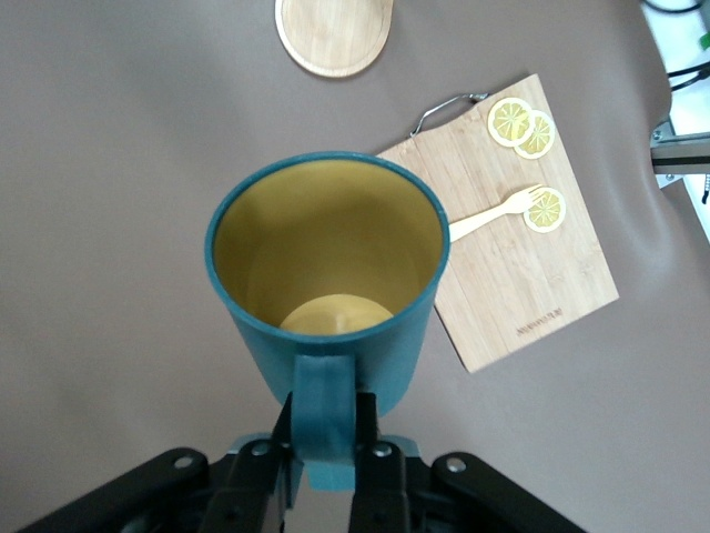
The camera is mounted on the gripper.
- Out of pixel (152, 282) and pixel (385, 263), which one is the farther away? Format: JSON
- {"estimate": "pixel (152, 282)"}
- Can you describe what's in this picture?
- A black gripper is at a blue mug with a yellow inside, above a grey surface with a rectangular board showing lemon slices and a fork, and a round piece partly in view at the top.
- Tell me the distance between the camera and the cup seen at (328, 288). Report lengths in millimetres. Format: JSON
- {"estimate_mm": 227}
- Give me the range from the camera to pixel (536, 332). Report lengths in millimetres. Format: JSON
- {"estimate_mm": 608}
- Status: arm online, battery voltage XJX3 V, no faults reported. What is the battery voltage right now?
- XJX3 V
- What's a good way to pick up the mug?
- Hold its handle and keep it upright
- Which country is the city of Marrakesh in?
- Morocco
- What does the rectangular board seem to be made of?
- Wood
